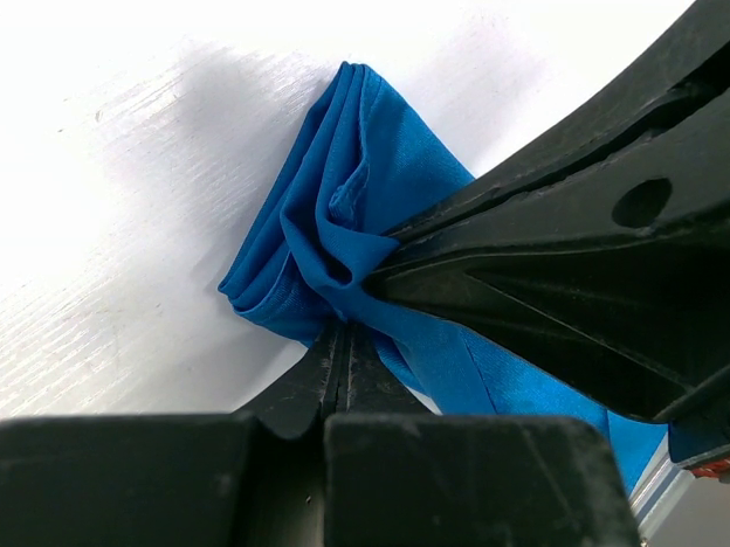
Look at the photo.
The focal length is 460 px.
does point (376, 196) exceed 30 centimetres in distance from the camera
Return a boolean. false
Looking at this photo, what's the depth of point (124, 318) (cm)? ~13.9 centimetres
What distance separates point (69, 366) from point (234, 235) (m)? ~0.063 metres
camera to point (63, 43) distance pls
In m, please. ~0.121 metres
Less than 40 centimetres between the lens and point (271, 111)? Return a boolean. true
